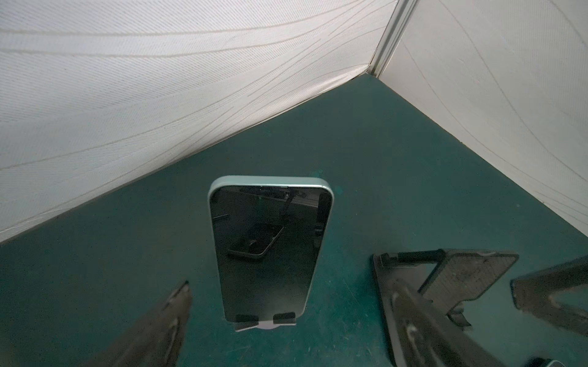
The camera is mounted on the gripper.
Query: How far am I from the phone, measured at the fingertips (meters)? A rough figure will do.
Result: ~0.05 m
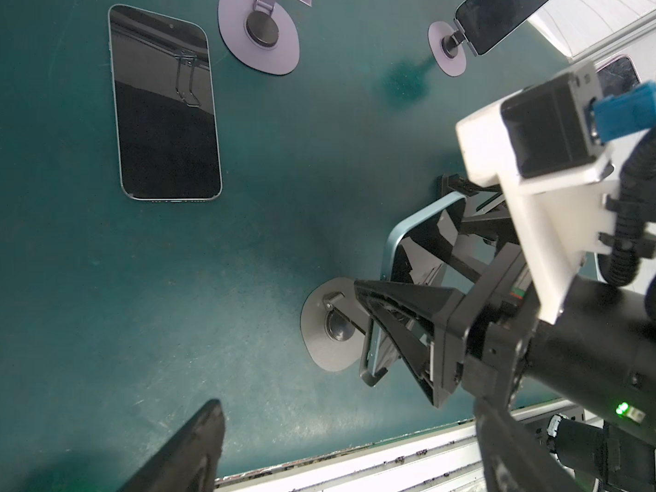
Query: How far am I from the grey phone stand near (318,330), measured at the fingertips (meters)? A rough figure will do.
Result: ~0.22 m
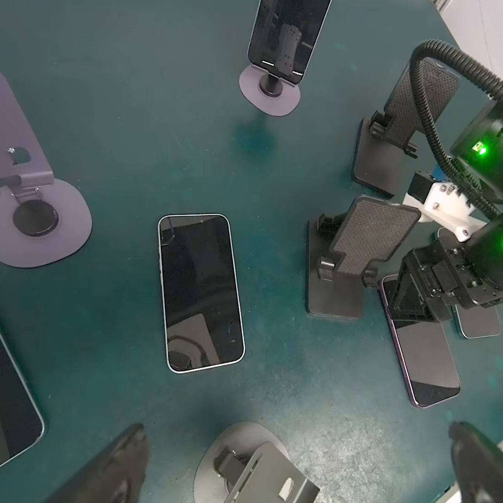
Query: How far am I from the purple-cased phone near (425,350), measured at the fingertips (meters)? A rough figure will do.
Result: ~0.33 m
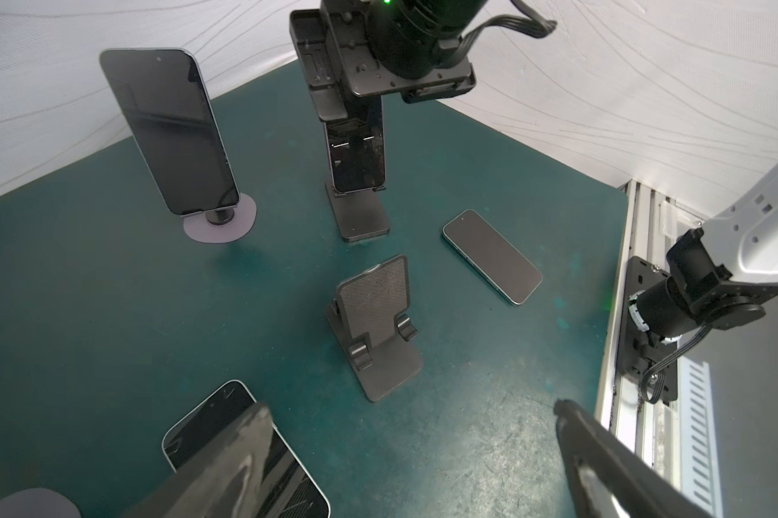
Query: How far am I from the flat phone near (290,483), measured at the fingertips (meters)? A rough figure will do.
Result: ~0.24 m
